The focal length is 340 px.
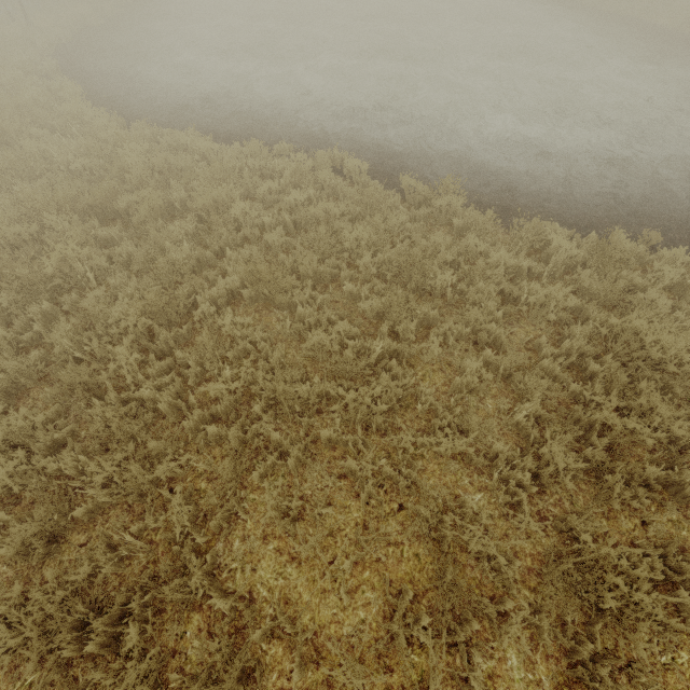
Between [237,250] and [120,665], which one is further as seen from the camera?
[237,250]

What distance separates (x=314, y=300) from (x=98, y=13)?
20.8 m

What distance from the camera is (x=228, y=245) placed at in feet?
19.7

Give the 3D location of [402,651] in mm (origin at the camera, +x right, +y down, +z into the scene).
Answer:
(466, 2478, 2787)

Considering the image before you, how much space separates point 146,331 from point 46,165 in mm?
5532

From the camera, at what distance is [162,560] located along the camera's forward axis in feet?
11.1

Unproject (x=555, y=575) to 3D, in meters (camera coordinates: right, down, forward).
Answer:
(1.87, 2.04, 3.05)

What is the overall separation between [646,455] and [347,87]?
39.7 feet

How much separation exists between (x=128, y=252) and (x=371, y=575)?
594cm

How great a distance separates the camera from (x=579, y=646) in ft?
9.64

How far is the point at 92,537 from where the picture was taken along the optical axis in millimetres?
3516

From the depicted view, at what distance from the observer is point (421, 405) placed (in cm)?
400

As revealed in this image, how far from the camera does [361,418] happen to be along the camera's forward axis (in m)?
4.21

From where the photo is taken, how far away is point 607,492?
3.51 meters

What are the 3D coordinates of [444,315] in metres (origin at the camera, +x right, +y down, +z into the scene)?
(1.51, -0.45, 5.22)

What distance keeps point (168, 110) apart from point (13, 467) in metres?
10.1

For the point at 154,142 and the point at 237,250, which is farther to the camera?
the point at 154,142

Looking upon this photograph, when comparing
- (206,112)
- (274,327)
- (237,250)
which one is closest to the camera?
(274,327)

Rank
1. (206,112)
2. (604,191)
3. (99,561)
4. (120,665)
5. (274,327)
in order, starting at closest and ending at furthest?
(120,665), (99,561), (274,327), (604,191), (206,112)

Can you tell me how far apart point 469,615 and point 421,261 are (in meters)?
4.28

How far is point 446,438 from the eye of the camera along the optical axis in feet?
12.4

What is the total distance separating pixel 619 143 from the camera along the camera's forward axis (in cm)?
857
